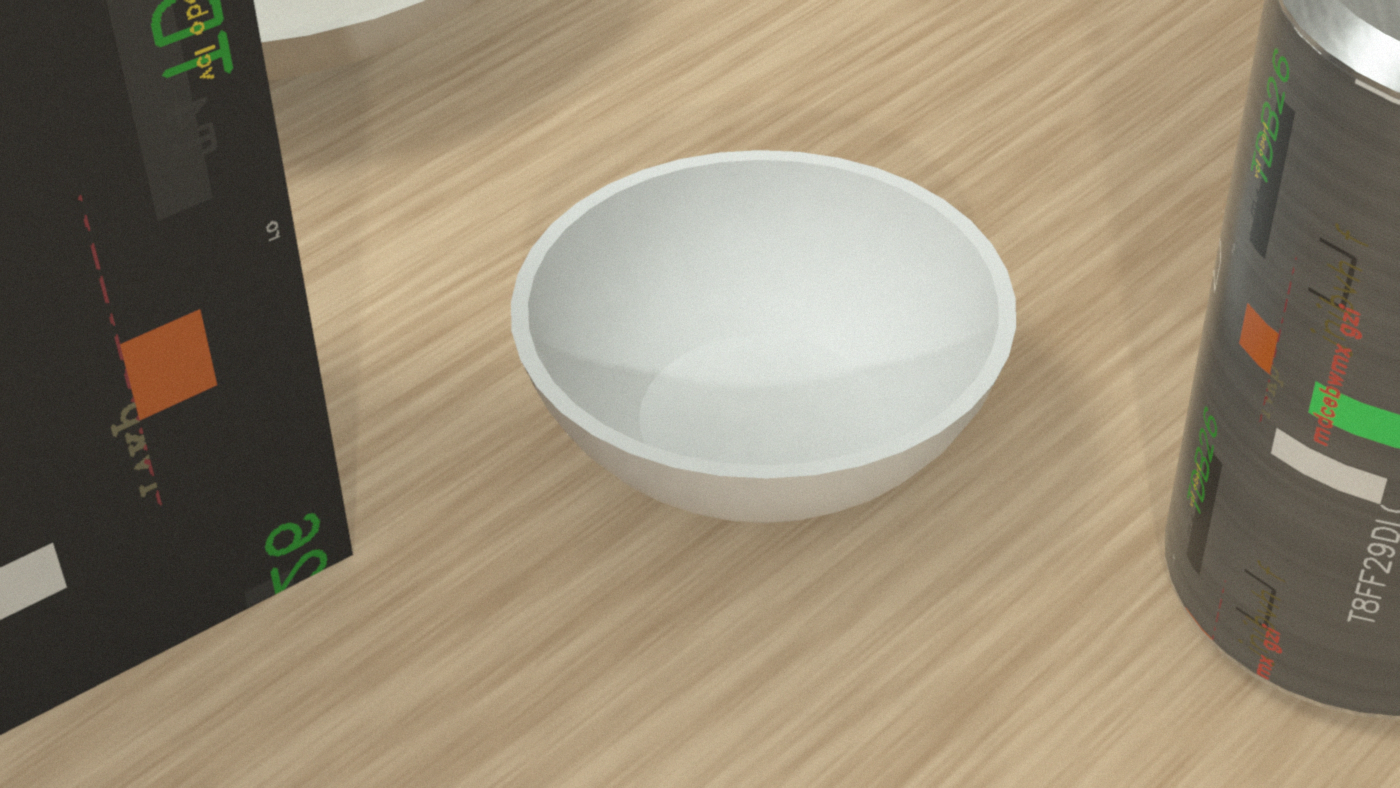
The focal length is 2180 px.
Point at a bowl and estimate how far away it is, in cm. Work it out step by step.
Pixel: (763, 331)
Endpoints: (513, 336), (1013, 336)
Size in pixels = 1013 - 513 = 500 px
True size ≈ 8.6 cm
Depth = focal length * true size / size in pixels = 2180 * 8.6 / 500 = 37.5 cm
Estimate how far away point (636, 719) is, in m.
0.352
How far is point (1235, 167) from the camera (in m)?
0.318
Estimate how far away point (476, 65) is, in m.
0.491
